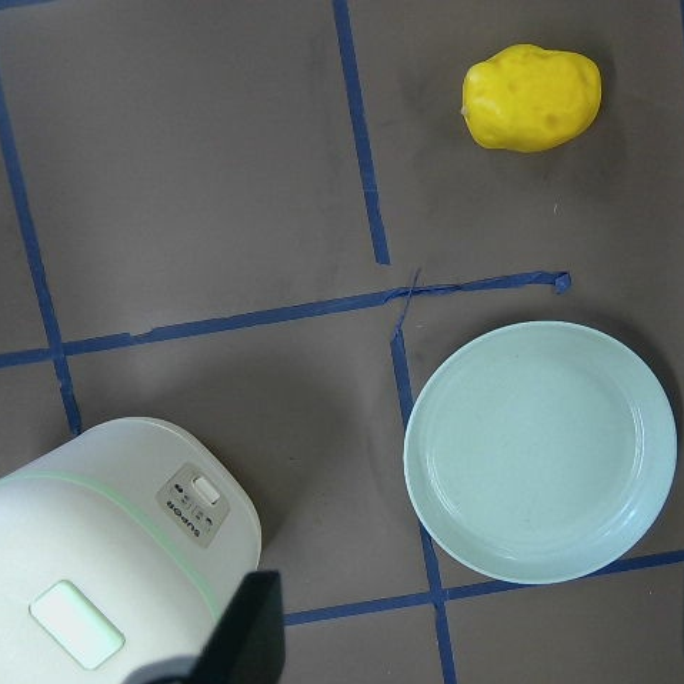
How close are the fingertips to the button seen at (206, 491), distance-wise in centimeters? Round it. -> 31
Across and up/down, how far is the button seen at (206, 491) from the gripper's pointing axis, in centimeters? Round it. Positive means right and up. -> (-16, -7)
